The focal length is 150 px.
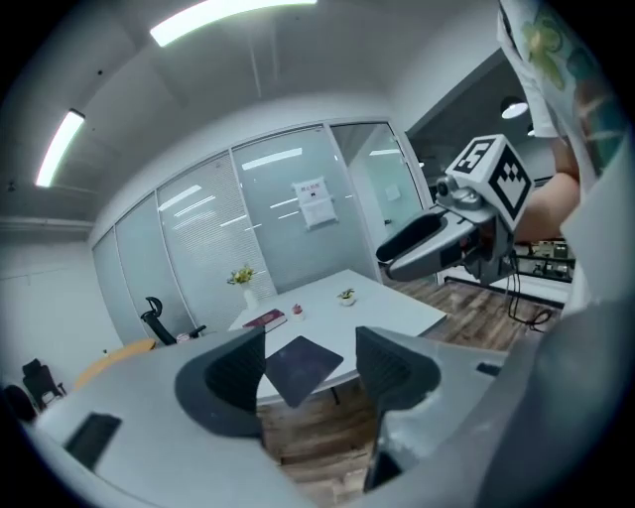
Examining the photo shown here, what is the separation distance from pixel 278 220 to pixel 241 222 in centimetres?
37.8

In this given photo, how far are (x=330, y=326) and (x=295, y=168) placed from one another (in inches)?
59.37

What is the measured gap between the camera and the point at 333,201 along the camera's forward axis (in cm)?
151.3

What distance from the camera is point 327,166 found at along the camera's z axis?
4.875 ft

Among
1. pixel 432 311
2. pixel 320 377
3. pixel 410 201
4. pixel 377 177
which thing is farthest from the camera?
pixel 377 177

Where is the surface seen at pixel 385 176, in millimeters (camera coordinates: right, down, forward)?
(1102, -1242, 2103)

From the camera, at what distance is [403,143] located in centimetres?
158.8

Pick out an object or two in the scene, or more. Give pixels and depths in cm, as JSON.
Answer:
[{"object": "mat", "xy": [298, 365], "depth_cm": 41.9}]

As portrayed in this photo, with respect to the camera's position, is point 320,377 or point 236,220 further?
point 236,220

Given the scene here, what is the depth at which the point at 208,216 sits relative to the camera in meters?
1.36

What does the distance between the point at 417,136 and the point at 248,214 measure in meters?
2.58

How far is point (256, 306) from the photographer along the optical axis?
1.11m

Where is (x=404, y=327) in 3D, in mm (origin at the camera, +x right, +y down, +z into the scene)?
(294, 248, 428)

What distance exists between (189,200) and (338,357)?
6.421 feet

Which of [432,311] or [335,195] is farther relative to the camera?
[335,195]

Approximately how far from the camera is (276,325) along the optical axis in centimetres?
73.2

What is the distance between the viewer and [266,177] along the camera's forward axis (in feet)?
4.63

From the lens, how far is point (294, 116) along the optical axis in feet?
4.64
